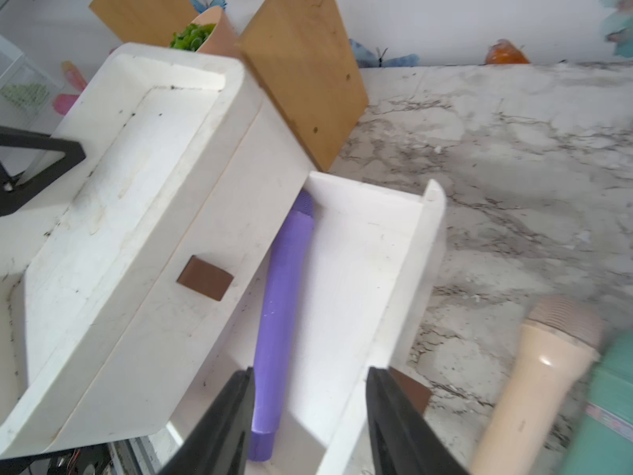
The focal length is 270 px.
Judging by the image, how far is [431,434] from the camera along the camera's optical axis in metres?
0.070

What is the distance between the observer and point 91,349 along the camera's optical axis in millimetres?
149

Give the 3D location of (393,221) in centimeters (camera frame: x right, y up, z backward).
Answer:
(7.0, 1.4, -24.9)

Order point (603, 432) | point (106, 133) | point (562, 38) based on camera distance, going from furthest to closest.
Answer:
point (562, 38) > point (106, 133) > point (603, 432)

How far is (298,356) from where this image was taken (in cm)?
26.0

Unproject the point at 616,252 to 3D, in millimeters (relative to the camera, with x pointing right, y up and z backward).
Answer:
(275, -13, -259)

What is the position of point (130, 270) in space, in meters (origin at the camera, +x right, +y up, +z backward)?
(-0.112, -0.018, -0.153)

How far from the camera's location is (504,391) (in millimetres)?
236

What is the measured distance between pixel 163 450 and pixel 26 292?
281 millimetres

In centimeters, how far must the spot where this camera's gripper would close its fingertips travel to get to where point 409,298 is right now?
10.6

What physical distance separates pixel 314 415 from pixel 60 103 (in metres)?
0.590

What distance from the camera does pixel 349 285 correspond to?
26.8 centimetres

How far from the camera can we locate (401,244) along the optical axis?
262mm

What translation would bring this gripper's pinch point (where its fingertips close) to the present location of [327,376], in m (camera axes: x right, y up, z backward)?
(0.014, -0.067, -0.148)

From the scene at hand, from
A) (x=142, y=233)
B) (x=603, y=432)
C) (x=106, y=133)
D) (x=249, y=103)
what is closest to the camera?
(x=142, y=233)

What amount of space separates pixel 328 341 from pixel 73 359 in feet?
0.617

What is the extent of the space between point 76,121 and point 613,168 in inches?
20.59

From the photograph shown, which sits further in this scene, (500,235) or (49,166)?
(500,235)

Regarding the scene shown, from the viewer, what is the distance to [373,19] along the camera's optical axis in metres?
0.447

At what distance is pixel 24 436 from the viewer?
138 millimetres

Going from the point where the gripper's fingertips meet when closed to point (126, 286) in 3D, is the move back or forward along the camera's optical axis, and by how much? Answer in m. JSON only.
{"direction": "forward", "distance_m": 0.059}

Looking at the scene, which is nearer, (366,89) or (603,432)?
(603,432)

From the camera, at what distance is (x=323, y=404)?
236 mm

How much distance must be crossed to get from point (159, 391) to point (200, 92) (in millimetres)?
224

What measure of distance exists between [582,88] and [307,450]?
47.1cm

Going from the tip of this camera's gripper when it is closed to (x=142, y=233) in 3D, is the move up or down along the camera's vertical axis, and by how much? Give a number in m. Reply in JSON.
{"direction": "up", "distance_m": 0.052}
